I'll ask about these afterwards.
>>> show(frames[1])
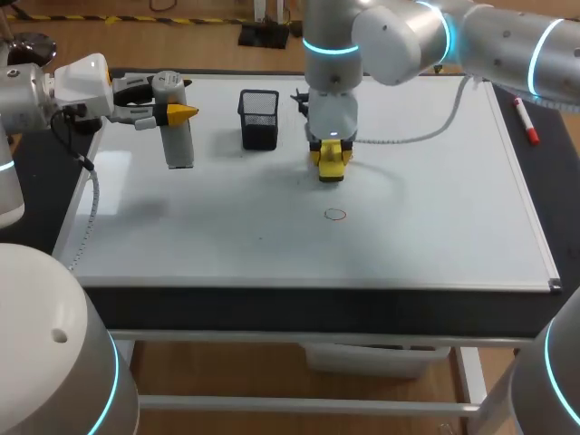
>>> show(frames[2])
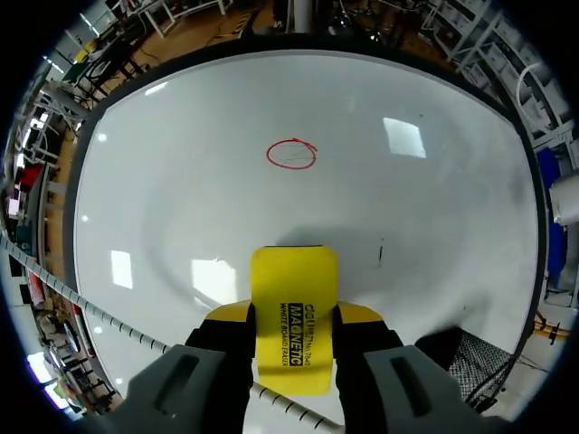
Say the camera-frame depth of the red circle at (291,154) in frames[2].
Approx. 6.0 inches

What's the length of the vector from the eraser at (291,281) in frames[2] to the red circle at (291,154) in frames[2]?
Approx. 4.1 inches

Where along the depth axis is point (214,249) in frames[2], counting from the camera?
Approx. 5.7 inches

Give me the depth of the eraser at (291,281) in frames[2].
Approx. 3.8 inches

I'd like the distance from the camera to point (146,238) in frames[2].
Approx. 5.9 inches

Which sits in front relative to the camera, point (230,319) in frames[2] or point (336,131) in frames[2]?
Point (230,319) in frames[2]

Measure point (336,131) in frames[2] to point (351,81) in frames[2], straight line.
Approx. 2.9 inches

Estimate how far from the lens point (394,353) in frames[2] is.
Approx. 2.0 inches

